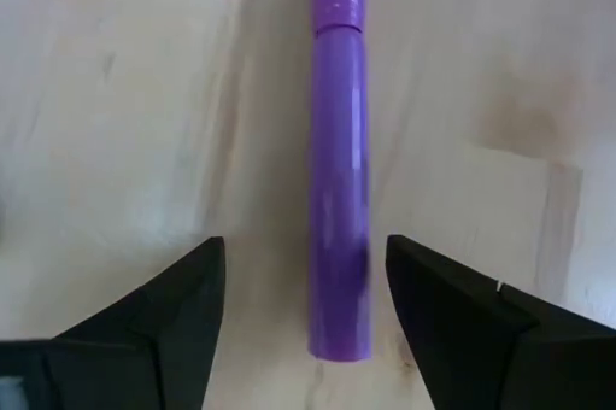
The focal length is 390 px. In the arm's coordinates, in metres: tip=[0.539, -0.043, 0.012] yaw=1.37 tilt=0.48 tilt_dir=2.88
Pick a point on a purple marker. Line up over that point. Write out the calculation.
Purple marker: at (340, 305)
Going straight down, the gripper lands at: (314, 256)
Error right in the picture ≈ 0.007 m
Error up in the picture ≈ -0.013 m
Picture right, in the arm's axes = (cos(yaw), sin(yaw)) = (cos(1.37), sin(1.37)) = (0.199, 0.980)
Picture up, in the arm's axes = (-sin(yaw), cos(yaw)) = (-0.980, 0.199)
Move = error right × picture right + error up × picture up = 0.007 × (0.199, 0.980) + (-0.013) × (-0.980, 0.199) = (0.014, 0.004) m
Goal = tip + move = (0.539, -0.043) + (0.014, 0.004) = (0.553, -0.039) m
Distance to move = √(0.014² + 0.004²) = 0.015 m
Lined up before moving (within 0.02 m)? 0.015 < 0.02, so yes
